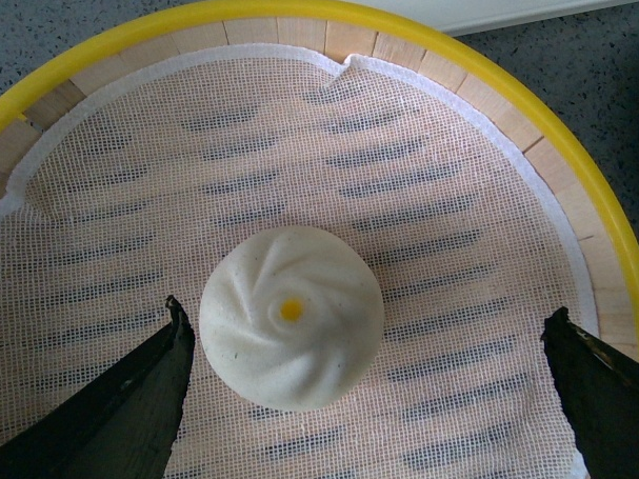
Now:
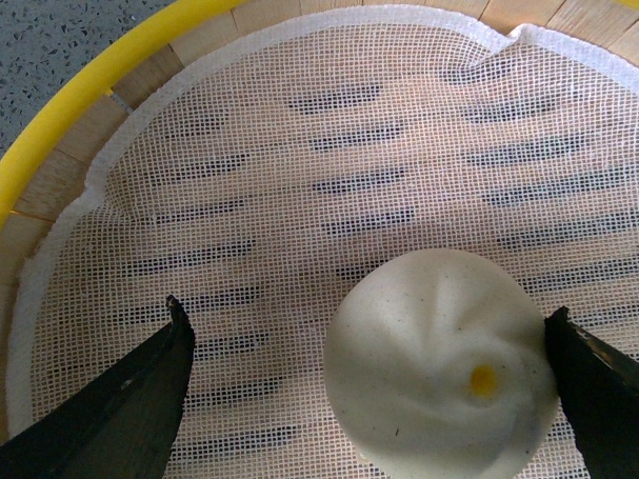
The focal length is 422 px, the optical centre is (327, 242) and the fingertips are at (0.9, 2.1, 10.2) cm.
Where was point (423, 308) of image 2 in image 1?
[255, 264]
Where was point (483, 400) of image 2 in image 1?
[290, 324]
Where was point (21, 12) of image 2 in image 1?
out of view
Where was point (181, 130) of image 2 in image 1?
[91, 146]
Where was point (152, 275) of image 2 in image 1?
[69, 264]
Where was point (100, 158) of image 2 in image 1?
[19, 169]
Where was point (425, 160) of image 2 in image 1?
[292, 161]
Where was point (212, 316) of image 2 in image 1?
[120, 295]
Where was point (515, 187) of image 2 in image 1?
[365, 179]
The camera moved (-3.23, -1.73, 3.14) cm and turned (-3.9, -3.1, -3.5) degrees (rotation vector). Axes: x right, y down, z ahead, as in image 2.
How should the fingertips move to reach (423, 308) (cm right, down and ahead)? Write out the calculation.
Same point in image 1: (255, 264)
Lens distortion: small
With the camera's turn undone = (255, 264) rotated by (3.9, 3.1, 3.5) degrees = (278, 232)
Disparity in x = 278 - 423 = -145 px
Pixels from centre = 278 - 327 = -49 px
Depth = (focal length · move right - pixels from centre · move ahead) / disparity = (422 · (-3.23) - (-49) · 3.14) / (-145) = (-1363.06 - (-153.86)) / (-145) = -1209.2 / (-145) = 8.3 cm
Right of the camera = (x - centre x) · depth / focal length = (423 - 327) · 8.3 / 422 = 1.9 cm
Down from the camera = (y - centre y) · depth / focal length = (308 - 242) · 8.3 / 422 = 1.3 cm
Offset = (right, down, depth) - fingertips = (1.9, 1.3, 8.3) - (0.9, 2.1, 10.2) = (1.0, -0.8, -1.9) cm
Is that point where the fingertips would close? maybe
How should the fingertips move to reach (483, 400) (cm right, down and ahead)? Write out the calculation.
Same point in image 1: (290, 324)
Lens distortion: small
With the camera's turn undone = (290, 324) rotated by (3.9, 3.1, 3.5) degrees = (309, 293)
Disparity in x = 309 - 483 = -174 px
Pixels from centre = 309 - 327 = -18 px
Depth = (focal length · move right - pixels from centre · move ahead) / disparity = (422 · (-3.23) - (-18) · 3.14) / (-174) = (-1363.06 - (-56.52)) / (-174) = -1306.54 / (-174) = 7.5 cm
Right of the camera = (x - centre x) · depth / focal length = (483 - 327) · 7.5 / 422 = 2.8 cm
Down from the camera = (y - centre y) · depth / focal length = (400 - 242) · 7.5 / 422 = 2.8 cm
Offset = (right, down, depth) - fingertips = (2.8, 2.8, 7.5) - (0.9, 2.1, 10.2) = (1.9, 0.7, -2.7) cm
Is that point where the fingertips would close? maybe
